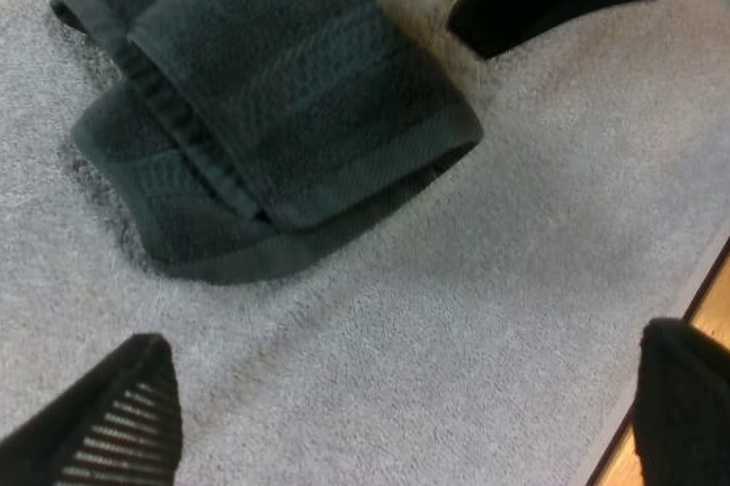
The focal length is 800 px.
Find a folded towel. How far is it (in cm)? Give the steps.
Location: (268, 88)
Endpoints: (86, 153), (384, 11)
Apparent size = sqrt((384 - 86)^2 + (153 - 11)^2) = 330 px
Physical size: about 14.3 cm
Distance from the camera = focal length * physical size / apparent size = 800 * 14.3 / 330 = 34.7 cm
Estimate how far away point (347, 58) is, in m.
0.349
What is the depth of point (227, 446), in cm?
30.9
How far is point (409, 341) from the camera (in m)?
0.353
